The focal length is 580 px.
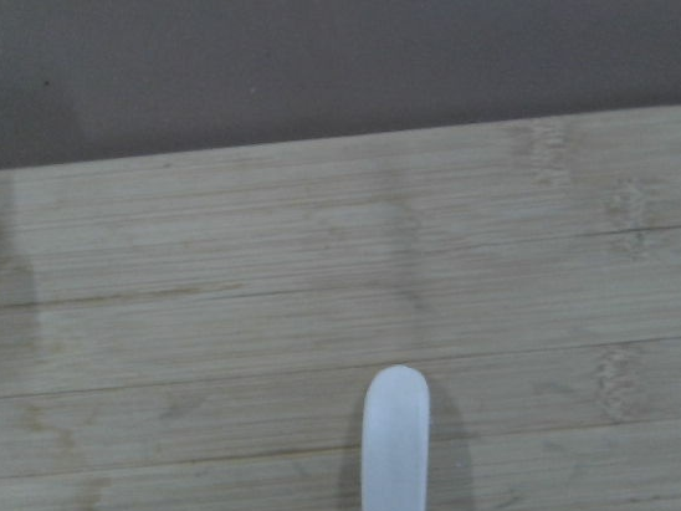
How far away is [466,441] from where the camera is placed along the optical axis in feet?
0.522

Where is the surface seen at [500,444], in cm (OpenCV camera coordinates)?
(4.4, 5.3, 15.9)

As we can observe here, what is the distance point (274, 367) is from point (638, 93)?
135 millimetres

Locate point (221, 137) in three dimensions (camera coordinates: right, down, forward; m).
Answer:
(-0.036, -0.035, 0.176)

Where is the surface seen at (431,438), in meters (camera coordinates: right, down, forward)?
(0.025, 0.051, 0.159)

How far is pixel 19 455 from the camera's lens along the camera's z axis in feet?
0.529

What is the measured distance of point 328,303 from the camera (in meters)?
0.161

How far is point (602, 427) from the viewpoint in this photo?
158 mm

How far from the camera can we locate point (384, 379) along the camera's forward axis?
151mm

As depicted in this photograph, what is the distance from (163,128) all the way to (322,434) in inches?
3.99

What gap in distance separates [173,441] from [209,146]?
86 millimetres

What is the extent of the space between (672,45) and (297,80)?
11.3 cm

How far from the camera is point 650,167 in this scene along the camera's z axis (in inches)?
6.28

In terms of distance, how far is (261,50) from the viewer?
17.5 cm

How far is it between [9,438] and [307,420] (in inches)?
3.28

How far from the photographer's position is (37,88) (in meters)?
0.177

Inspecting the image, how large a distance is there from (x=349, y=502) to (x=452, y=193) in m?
0.091

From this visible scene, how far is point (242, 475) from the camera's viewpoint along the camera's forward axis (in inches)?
6.31
